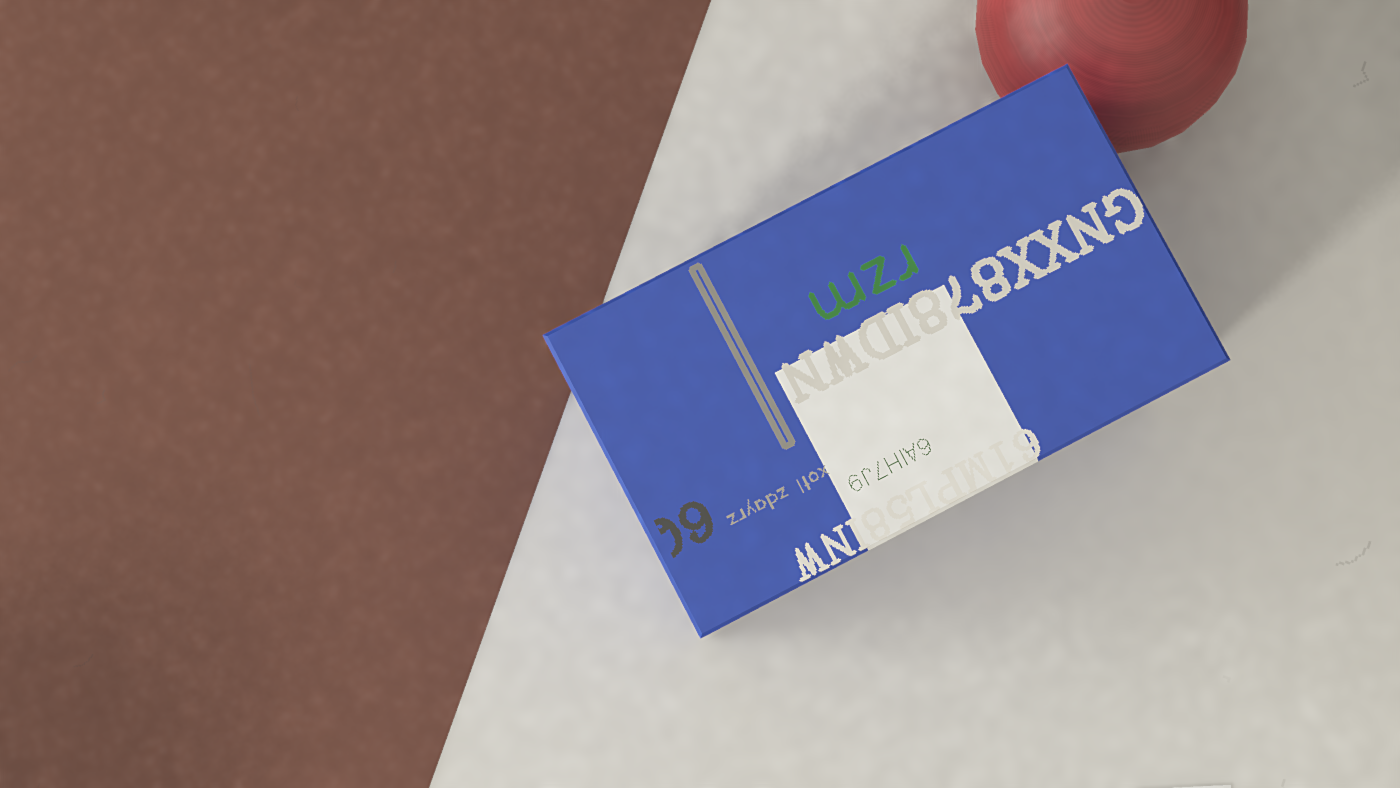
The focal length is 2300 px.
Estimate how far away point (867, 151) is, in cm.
56.5
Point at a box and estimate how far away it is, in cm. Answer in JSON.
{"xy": [884, 350], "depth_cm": 47.2}
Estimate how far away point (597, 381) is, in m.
0.472
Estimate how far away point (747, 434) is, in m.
0.470
